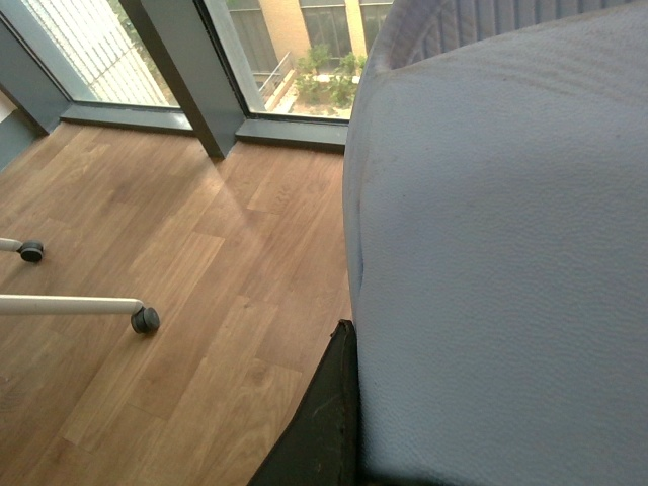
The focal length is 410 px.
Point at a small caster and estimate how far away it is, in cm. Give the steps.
Pixel: (145, 321)
Endpoints: (131, 320), (159, 320)
Apparent size = 159 − 131 = 28 px
Real size ≈ 5.7 cm
Depth = focal length × real size ÷ apparent size = 410 × 5.7 ÷ 28 = 83.5 cm
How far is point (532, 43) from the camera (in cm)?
7.5
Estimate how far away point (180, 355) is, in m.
0.809
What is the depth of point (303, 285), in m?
0.847
